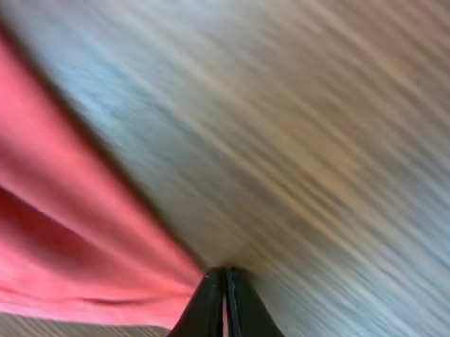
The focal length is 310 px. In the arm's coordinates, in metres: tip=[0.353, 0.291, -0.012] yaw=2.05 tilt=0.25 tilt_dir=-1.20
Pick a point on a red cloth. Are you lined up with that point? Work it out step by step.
Red cloth: pixel (37, 238)
Where the gripper would land: (232, 279)
Gap right in the image ≈ -0.073 m
Gap up in the image ≈ 0.003 m
Image right, in the arm's axes = (cos(yaw), sin(yaw)) = (cos(2.05), sin(2.05)) = (-0.461, 0.887)
Image up, in the arm's axes = (-sin(yaw), cos(yaw)) = (-0.887, -0.461)
Move = gap right * image right + gap up * image up = -0.073 * (-0.461, 0.887) + 0.003 * (-0.887, -0.461) = (0.031, -0.066) m
New position = tip + move = (0.353, 0.291) + (0.031, -0.066) = (0.384, 0.225) m
Length of the move = sqrt(0.031^2 + (-0.066)^2) = 0.073 m
Lined up (within 0.02 m)? 0.073 >= 0.02, so no
